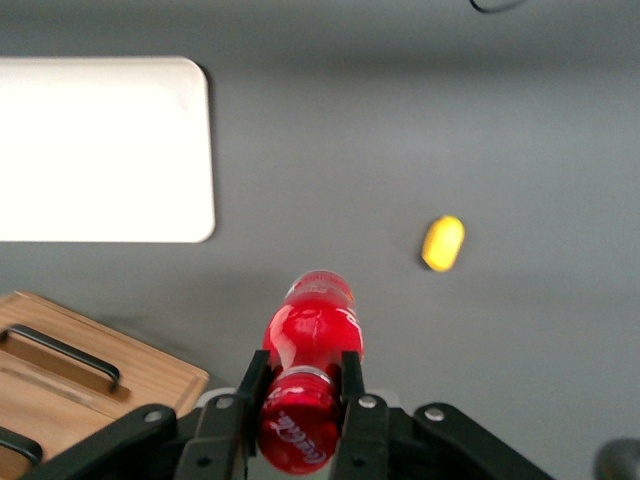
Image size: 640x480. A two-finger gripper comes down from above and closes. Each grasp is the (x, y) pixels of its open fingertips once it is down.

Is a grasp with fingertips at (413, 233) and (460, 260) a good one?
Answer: Yes

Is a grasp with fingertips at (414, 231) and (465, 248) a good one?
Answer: Yes

